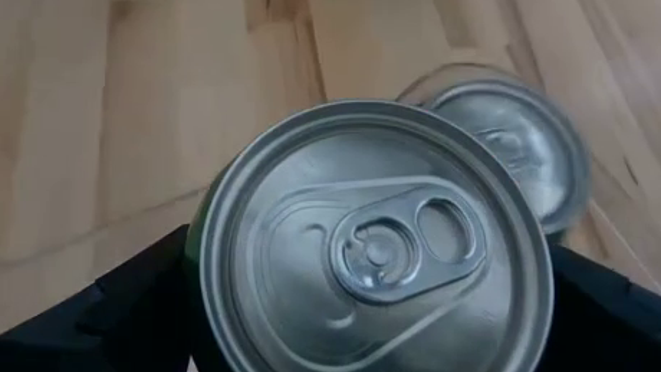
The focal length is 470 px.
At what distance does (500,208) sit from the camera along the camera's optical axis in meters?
0.084

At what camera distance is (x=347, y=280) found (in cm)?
7.4

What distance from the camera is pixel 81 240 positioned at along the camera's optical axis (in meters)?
0.242

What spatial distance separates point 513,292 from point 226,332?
4.7cm

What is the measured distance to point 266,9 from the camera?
0.325 meters

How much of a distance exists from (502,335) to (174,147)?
233mm

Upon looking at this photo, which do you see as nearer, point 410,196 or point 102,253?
point 410,196

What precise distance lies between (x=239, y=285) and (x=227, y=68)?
0.251 metres

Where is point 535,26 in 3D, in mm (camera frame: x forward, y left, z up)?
(350, -150, 118)

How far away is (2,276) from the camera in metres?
0.228

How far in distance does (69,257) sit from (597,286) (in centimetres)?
24.1

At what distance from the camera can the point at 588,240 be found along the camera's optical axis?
283 millimetres

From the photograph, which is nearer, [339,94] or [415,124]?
[415,124]

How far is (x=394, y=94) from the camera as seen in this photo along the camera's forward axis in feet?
1.013

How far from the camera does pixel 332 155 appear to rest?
85mm

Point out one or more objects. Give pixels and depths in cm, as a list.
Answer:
- green can (370, 267): 7.6 cm

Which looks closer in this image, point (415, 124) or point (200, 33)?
point (415, 124)

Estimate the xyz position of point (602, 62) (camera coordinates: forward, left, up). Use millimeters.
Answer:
(343, -193, 89)
